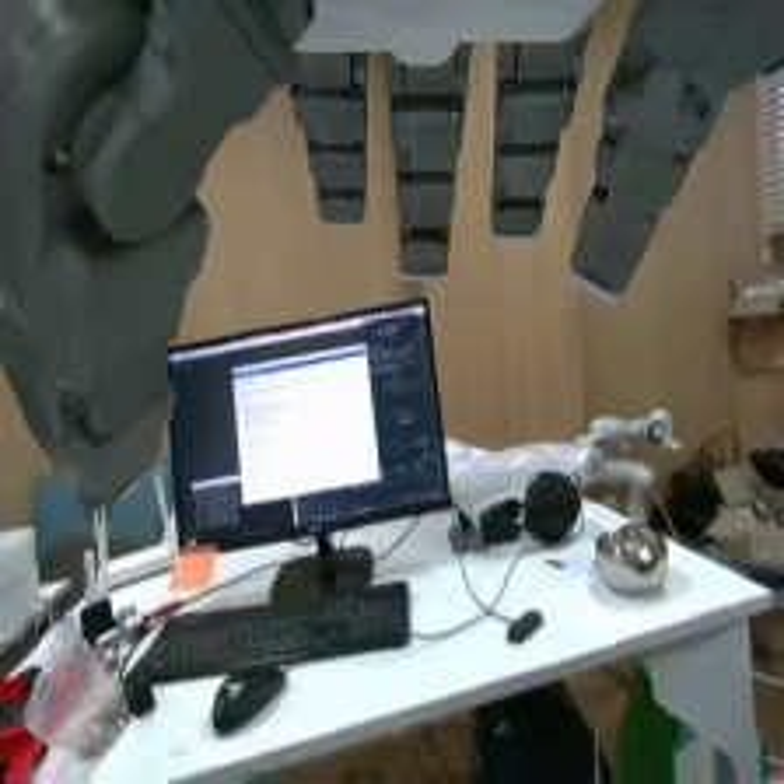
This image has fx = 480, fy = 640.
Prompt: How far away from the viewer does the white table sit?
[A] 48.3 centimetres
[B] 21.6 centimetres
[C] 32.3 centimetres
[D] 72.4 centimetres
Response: [D] 72.4 centimetres

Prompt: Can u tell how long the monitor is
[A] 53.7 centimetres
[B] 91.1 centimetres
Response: [A] 53.7 centimetres

